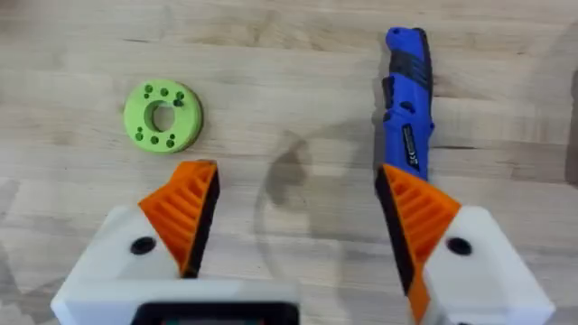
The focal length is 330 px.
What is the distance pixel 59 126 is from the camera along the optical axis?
415 mm

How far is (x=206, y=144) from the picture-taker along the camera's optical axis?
406mm

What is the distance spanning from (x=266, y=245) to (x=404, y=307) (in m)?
0.181

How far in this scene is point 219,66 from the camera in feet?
1.322

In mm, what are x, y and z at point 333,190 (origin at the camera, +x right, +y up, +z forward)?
(49, -40, 398)

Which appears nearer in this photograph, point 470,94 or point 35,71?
point 470,94

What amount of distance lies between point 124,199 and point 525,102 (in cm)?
49.7

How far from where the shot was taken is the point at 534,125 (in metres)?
0.384

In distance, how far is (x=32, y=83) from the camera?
0.416 m

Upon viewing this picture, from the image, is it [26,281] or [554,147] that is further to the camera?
[26,281]

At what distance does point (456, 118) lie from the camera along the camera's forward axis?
1.276 ft

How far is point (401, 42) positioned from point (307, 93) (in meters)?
0.118

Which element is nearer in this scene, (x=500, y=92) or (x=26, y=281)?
(x=500, y=92)

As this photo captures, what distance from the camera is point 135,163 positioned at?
411 mm

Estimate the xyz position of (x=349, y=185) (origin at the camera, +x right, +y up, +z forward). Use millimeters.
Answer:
(67, -34, 397)

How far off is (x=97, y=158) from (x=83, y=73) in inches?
4.24

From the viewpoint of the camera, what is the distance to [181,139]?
0.386 m

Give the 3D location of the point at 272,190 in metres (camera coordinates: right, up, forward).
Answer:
(-0.025, -0.040, 0.402)

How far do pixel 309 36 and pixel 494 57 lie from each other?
0.715 ft

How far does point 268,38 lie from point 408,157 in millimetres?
215

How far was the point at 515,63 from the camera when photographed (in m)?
0.384
